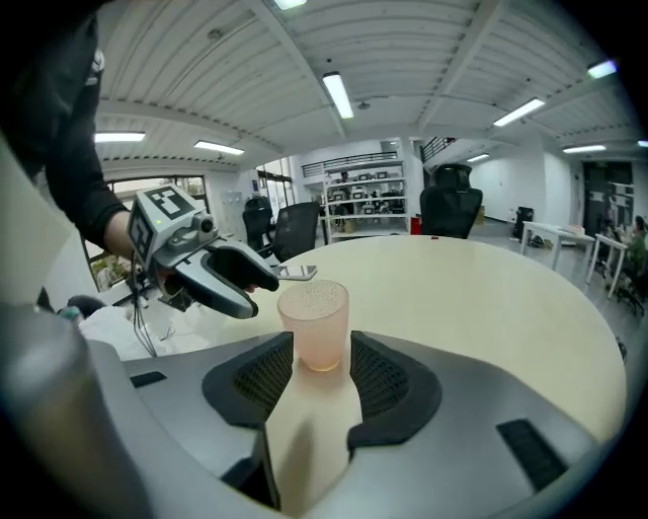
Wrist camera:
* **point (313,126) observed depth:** 10 ft
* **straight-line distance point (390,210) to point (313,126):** 9 ft
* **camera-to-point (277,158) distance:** 14 ft
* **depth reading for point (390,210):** 12 ft
